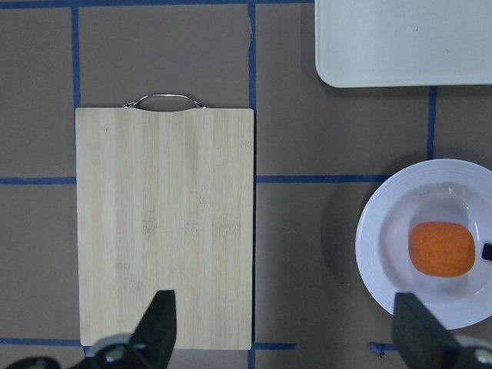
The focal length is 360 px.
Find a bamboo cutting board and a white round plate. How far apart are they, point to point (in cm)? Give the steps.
Bamboo cutting board: at (164, 178), depth ≈ 48.7 cm
White round plate: at (440, 190), depth ≈ 46.6 cm
Offset in the image plane ≈ 36.5 cm
Depth offset = 48.7 − 46.6 = 2.1 cm
Straight-line distance = √(offset in the image plane² + depth offset²) = √(36.5² + 2.1²) = 36.6 cm
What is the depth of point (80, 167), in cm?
49.0
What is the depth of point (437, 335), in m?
0.11
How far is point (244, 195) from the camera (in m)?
0.48
